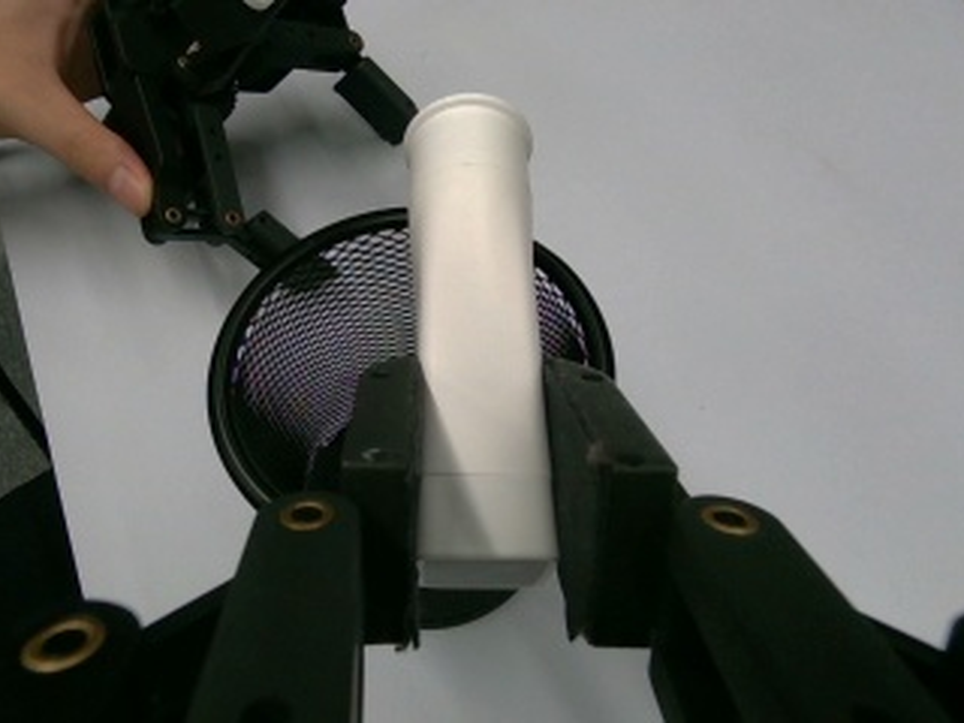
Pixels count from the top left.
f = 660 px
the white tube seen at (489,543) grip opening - 0.8 inches
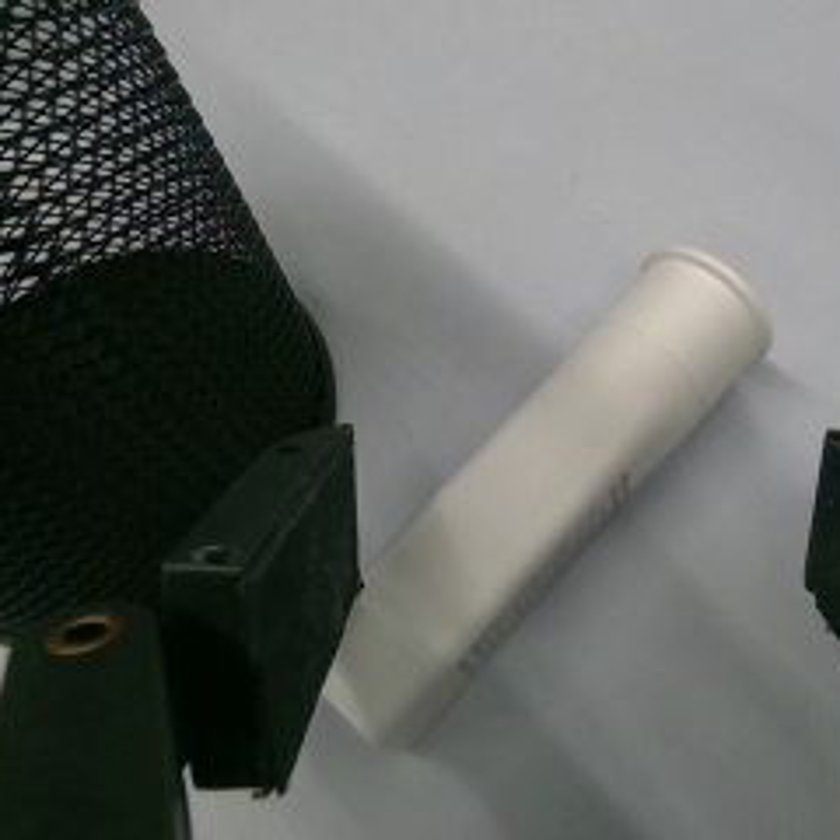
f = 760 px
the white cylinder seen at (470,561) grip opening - 0.8 inches
